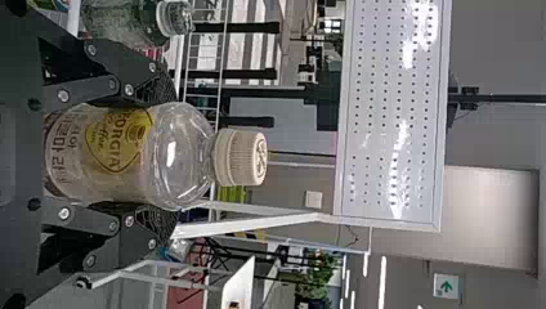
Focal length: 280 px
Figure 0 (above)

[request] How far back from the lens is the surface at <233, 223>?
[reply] 38 centimetres
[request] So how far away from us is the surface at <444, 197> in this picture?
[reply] 198 centimetres
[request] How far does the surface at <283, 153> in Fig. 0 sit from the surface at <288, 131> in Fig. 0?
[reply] 18 centimetres
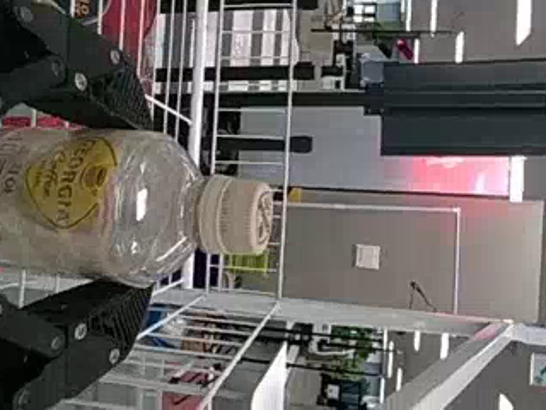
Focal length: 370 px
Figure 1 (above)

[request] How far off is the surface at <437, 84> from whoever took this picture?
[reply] 127 centimetres
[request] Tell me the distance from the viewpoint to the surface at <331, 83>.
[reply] 815 centimetres
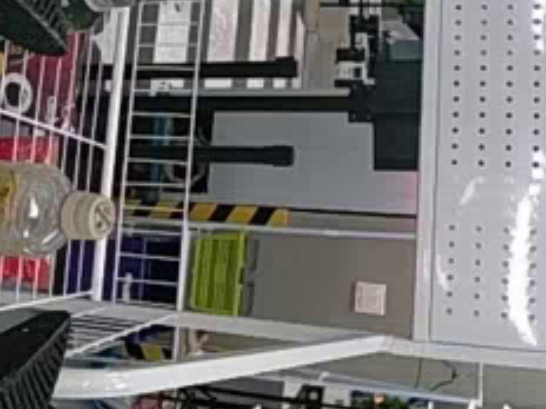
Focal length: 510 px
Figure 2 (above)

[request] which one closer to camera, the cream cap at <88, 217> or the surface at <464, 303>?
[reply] The cream cap at <88, 217>
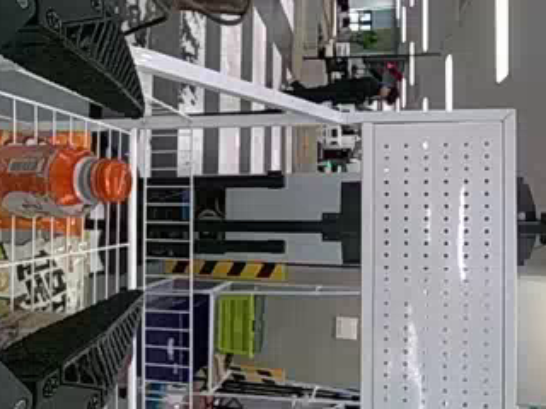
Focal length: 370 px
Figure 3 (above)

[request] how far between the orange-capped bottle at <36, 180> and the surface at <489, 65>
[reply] 471 centimetres
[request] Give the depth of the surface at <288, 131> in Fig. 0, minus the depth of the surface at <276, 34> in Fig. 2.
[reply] -269 centimetres
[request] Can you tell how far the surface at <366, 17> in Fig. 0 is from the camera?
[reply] 54 centimetres
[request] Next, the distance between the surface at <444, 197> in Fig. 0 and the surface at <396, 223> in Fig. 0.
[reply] 178 centimetres
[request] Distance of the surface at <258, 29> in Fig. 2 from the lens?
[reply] 433 centimetres
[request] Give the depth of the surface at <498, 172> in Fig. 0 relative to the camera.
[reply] 194 centimetres
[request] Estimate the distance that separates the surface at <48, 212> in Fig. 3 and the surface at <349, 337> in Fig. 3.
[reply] 201 centimetres
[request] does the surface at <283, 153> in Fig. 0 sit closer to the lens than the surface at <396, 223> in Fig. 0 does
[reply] No
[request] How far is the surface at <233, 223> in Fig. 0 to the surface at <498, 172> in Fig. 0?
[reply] 225 centimetres
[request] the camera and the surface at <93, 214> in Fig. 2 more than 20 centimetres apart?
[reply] Yes
